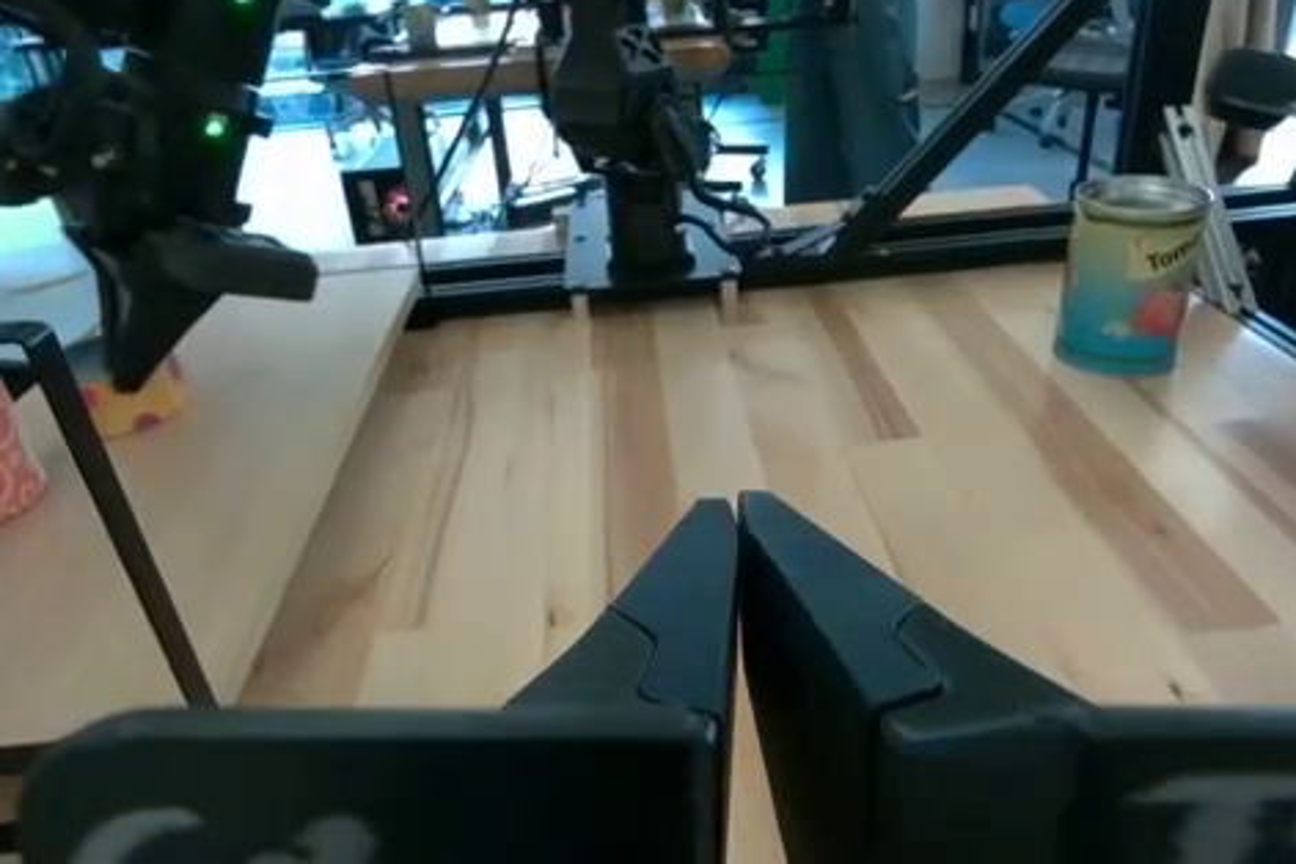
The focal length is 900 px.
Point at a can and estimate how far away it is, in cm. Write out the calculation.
Location: (1137, 213)
Endpoints: (1102, 372), (1149, 177)
Size in the image = √((1149 - 1102)² + (372 - 177)²) = 201 px
Actual size ≈ 11.3 cm
Depth = focal length × actual size / size in the image = 900 × 11.3 / 201 = 50.6 cm
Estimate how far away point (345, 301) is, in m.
0.58
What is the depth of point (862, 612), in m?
0.07
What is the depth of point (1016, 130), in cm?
379.3
